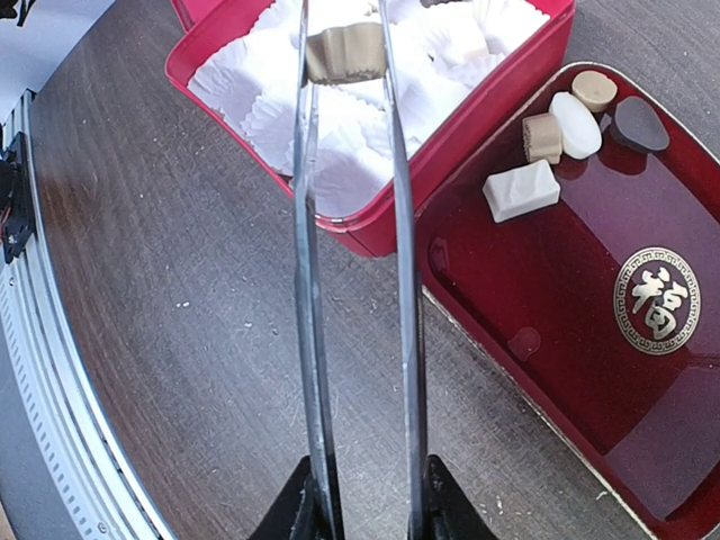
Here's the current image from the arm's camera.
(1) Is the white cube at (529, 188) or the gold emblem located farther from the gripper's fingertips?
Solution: The gold emblem.
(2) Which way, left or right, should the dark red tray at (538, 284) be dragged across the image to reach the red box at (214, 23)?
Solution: Left.
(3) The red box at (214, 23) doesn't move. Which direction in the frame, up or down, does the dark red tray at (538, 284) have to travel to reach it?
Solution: Up.
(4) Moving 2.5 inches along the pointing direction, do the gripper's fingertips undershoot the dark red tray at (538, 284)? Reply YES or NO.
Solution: YES.
